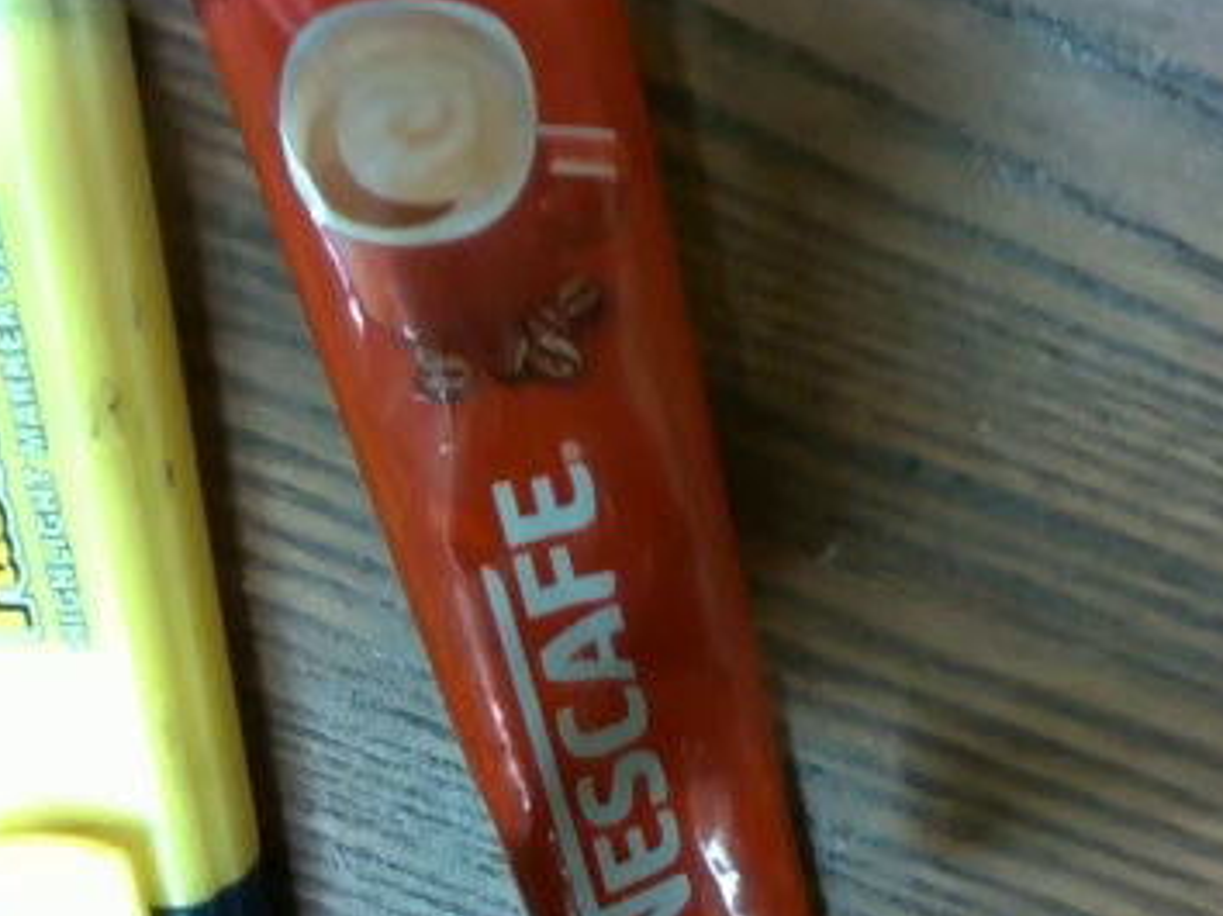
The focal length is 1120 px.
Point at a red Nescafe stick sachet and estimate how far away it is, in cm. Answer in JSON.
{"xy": [430, 77], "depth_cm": 7.7}
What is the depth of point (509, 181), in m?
0.079
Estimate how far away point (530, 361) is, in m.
0.083
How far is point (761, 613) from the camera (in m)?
0.100
